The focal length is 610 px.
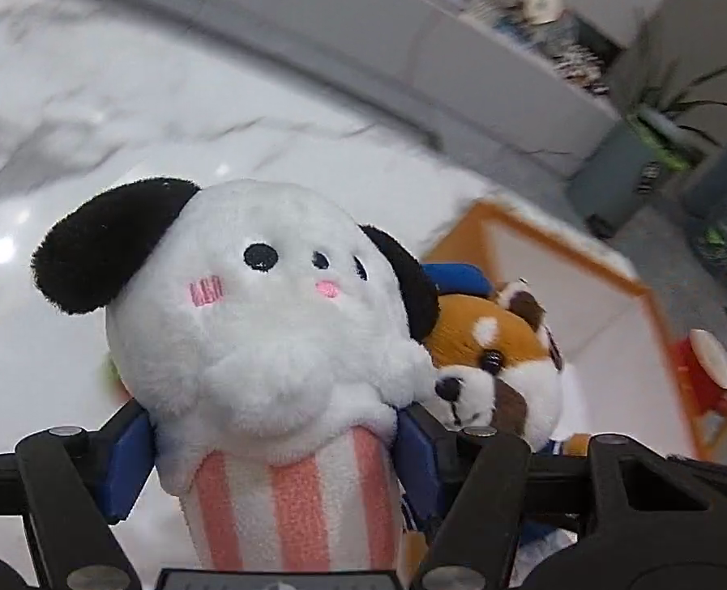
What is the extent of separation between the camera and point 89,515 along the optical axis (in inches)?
2.78

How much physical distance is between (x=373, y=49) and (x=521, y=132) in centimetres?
58.2

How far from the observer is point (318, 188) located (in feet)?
1.803

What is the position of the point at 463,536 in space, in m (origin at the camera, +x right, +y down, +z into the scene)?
(0.014, 0.031, 0.073)

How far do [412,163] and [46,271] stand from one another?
23.10 inches

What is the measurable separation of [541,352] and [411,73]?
175.6cm

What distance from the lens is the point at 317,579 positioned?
6.3cm

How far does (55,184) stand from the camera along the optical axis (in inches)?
15.29

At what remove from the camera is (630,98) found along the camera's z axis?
1958mm

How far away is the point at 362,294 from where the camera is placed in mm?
129

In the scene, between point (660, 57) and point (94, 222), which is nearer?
point (94, 222)

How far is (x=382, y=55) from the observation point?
5.746ft

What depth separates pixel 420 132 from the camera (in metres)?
1.690

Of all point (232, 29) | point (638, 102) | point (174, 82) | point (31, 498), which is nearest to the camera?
point (31, 498)

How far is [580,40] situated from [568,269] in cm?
182.6

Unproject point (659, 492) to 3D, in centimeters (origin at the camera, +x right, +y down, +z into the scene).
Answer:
(4.9, 3.2, 8.6)

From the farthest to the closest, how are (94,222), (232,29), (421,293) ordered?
(232,29), (421,293), (94,222)

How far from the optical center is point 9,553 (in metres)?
0.234

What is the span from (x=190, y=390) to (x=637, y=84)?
2.267 meters

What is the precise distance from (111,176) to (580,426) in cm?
46.2

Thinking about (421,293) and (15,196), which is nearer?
(421,293)

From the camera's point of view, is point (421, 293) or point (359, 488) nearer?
point (359, 488)

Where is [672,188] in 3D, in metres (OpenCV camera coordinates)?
(1.418, -0.456, 2.449)
